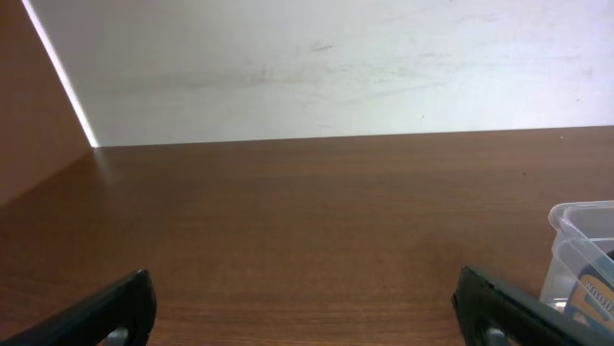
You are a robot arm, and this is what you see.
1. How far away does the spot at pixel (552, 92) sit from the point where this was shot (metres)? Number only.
0.549
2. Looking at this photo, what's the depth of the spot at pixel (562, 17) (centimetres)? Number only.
49.2
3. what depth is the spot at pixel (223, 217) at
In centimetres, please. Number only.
42.7
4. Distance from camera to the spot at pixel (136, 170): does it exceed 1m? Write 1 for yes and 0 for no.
0
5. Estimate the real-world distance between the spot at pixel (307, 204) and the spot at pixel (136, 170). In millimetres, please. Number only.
358
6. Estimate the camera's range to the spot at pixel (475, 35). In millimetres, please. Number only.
517
